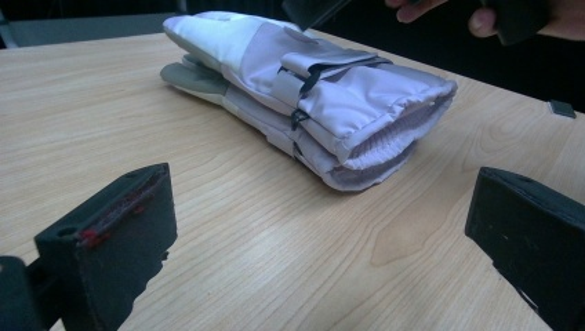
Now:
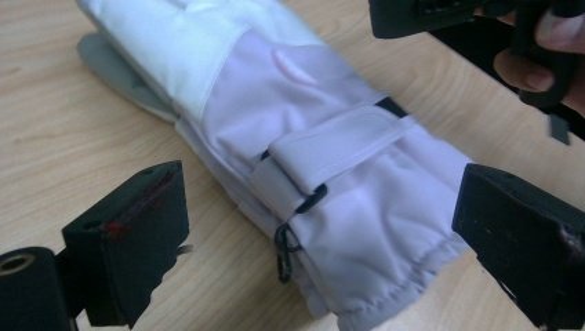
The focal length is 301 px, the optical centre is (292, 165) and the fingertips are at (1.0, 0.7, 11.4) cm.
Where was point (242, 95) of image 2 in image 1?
[265, 51]
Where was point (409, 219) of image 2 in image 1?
[383, 92]
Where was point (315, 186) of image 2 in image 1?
[308, 66]
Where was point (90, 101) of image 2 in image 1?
[166, 101]
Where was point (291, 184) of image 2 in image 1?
[296, 77]
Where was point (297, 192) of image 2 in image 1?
[300, 79]
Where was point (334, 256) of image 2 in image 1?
[329, 106]
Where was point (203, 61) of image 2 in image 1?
[240, 38]
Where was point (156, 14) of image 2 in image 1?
[211, 24]
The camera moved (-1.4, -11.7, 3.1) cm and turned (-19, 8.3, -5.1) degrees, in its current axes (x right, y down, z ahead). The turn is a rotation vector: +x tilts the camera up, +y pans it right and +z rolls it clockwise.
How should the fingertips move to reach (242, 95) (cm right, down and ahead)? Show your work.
In image 1: (265, 51)
Lens distortion: small
Corrected for the turn = (265, 51) rotated by (19, -8.3, 5.1) degrees = (227, -95)
Parallax in y = -95 - 95 = -190 px
Pixels from centre = -95 - 165 = -260 px
Depth = (focal length × move down - pixels from centre × move ahead) / parallax = (301 × (-11.7) - (-260) × 3.1) / (-190) = (-3521.7 - (-806)) / (-190) = -2715.7 / (-190) = 14.3 cm
Right of the camera = (x - centre x) × depth / focal length = (242 - 292) × 14.3 / 301 = -2.4 cm
Down from the camera = (y - centre y) × depth / focal length = (95 - 165) × 14.3 / 301 = -3.3 cm
Offset = (right, down, depth) - fingertips = (-2.4, -3.3, 14.3) - (1.0, 0.7, 11.4) = (-3.4, -4.0, 2.9) cm
Between the fingers? no
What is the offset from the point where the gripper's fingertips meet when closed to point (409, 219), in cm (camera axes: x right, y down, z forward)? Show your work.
In image 1: (383, 92)
Lens distortion: small
Corrected for the turn = (383, 92) rotated by (19, -8.3, 5.1) degrees = (358, -14)
Parallax in y = -14 - 219 = -233 px
Pixels from centre = -14 - 165 = -179 px
Depth = (focal length × move down - pixels from centre × move ahead) / parallax = (301 × (-11.7) - (-179) × 3.1) / (-233) = (-3521.7 - (-554.9)) / (-233) = -2966.8 / (-233) = 12.7 cm
Right of the camera = (x - centre x) × depth / focal length = (409 - 292) × 12.7 / 301 = 4.9 cm
Down from the camera = (y - centre y) × depth / focal length = (219 - 165) × 12.7 / 301 = 2.3 cm
Offset = (right, down, depth) - fingertips = (4.9, 2.3, 12.7) - (1.0, 0.7, 11.4) = (3.9, 1.6, 1.3) cm
Between the fingers? no
